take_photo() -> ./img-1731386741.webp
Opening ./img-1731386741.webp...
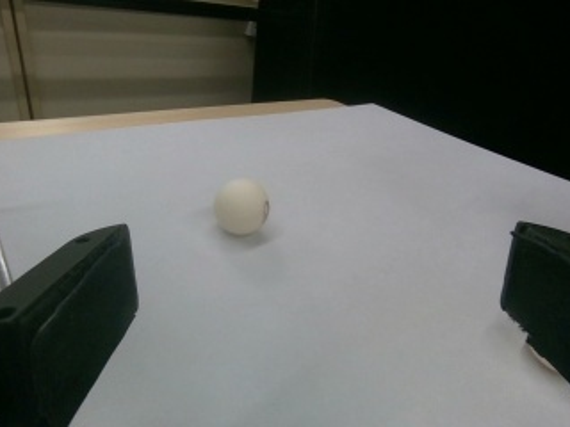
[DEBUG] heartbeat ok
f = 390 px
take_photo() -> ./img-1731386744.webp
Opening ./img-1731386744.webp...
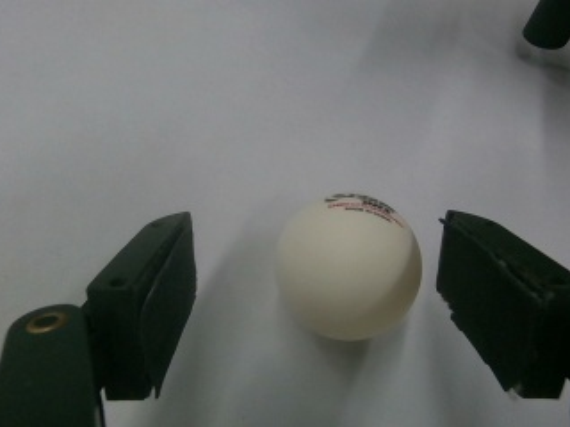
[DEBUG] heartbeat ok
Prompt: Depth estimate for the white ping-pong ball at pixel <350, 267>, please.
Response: approx. 0.1 m

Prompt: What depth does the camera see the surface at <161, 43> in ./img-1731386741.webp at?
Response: approx. 1.5 m

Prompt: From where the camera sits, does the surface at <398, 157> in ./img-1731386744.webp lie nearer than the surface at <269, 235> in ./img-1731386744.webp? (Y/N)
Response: N

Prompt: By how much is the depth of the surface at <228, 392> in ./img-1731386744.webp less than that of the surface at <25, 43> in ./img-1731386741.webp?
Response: 1.1 m

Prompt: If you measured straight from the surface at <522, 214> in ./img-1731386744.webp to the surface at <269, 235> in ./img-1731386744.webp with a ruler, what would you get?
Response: approx. 0.1 m

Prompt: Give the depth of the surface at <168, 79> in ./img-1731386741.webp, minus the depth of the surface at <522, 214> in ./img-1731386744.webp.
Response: 1.4 m

